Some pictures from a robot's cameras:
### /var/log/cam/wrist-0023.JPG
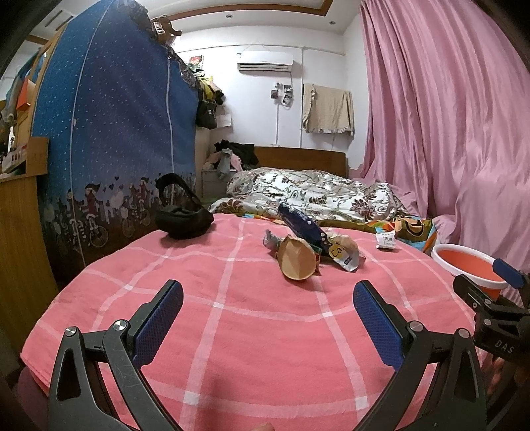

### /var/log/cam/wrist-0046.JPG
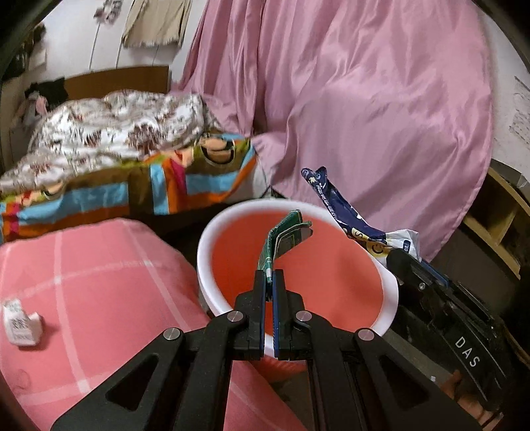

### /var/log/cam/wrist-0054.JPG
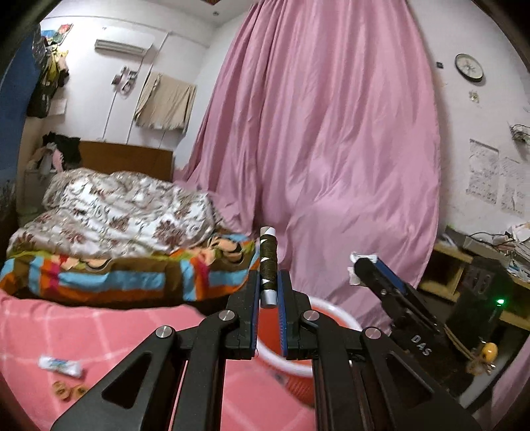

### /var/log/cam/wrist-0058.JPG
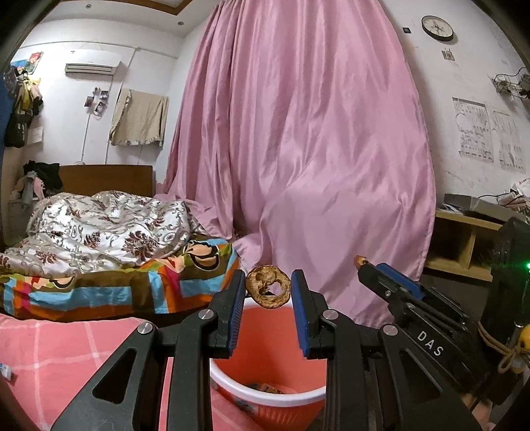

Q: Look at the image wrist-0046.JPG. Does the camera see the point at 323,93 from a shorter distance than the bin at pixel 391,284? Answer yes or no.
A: No
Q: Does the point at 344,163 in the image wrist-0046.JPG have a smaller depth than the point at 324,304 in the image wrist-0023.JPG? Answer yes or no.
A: No
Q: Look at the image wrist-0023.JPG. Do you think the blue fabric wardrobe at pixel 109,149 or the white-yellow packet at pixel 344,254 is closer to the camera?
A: white-yellow packet
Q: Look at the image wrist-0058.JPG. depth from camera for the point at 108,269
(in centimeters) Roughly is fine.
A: 55
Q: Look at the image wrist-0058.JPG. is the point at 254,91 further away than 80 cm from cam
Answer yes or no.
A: Yes
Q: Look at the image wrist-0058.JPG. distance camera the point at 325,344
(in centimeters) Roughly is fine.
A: 6
